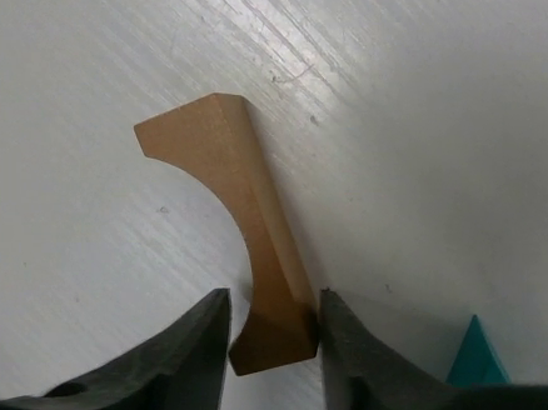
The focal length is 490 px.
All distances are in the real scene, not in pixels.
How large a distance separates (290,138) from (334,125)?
13mm

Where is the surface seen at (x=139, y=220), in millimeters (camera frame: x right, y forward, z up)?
(-43, 159, -5)

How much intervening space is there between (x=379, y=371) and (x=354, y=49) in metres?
0.09

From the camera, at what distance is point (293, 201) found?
14.7cm

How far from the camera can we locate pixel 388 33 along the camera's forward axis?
13.3 centimetres

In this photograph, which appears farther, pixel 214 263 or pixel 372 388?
pixel 214 263

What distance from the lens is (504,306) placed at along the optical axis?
140mm

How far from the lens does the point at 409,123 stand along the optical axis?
0.14m

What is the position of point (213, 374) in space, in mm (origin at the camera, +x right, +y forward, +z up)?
(-15, 118, -41)

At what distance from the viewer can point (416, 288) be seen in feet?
0.47

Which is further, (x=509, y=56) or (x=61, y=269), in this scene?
(x=61, y=269)

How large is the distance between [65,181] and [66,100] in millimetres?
26

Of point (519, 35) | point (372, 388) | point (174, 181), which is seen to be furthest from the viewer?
point (174, 181)

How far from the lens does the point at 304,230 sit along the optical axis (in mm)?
148

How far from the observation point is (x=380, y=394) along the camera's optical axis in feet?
0.23

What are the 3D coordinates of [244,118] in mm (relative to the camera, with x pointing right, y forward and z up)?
(-8, 141, 24)

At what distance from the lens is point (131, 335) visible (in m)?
0.17

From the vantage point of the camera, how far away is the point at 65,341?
0.573 feet

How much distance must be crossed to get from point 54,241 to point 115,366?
0.309ft

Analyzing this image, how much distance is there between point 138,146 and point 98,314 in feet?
0.20

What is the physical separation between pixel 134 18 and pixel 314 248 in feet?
0.28

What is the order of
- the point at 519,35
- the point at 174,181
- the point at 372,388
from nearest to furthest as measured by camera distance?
1. the point at 372,388
2. the point at 519,35
3. the point at 174,181
